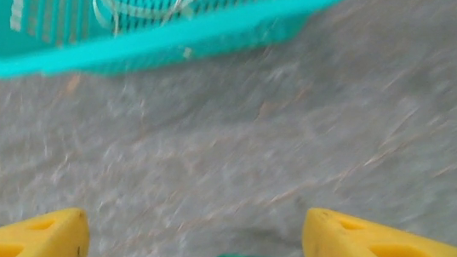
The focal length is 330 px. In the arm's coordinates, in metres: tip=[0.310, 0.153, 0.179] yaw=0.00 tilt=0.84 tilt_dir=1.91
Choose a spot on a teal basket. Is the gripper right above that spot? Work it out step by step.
Teal basket: pixel (39, 25)
Going straight down, the gripper lands at: (273, 215)
Gap right in the picture ≈ -0.172 m
Gap up in the picture ≈ 0.150 m
Picture right, in the arm's axes = (cos(yaw), sin(yaw)) = (cos(0.00), sin(0.00)) = (1.000, 0.000)
Picture up, in the arm's axes = (-sin(yaw), cos(yaw)) = (0.000, 1.000)
Move = gap right × picture right + gap up × picture up = -0.172 × (1.000, 0.000) + 0.150 × (0.000, 1.000) = (-0.172, 0.150) m
Goal = tip + move = (0.310, 0.153) + (-0.172, 0.150) = (0.138, 0.303) m
Distance to move = √((-0.172)² + 0.150²) = 0.228 m
Lined up (within 0.02 m)? 0.228 ≥ 0.02, so no
